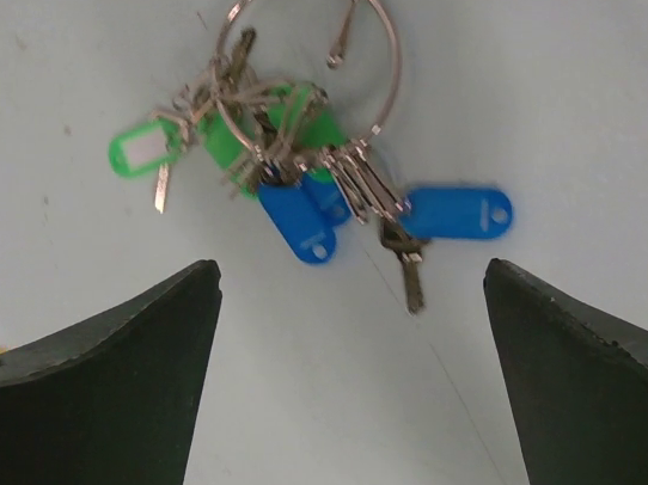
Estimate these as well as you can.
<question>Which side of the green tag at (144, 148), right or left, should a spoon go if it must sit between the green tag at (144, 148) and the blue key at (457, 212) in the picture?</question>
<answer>right</answer>
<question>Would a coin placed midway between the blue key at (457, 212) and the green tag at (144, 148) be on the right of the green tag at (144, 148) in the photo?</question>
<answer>yes</answer>
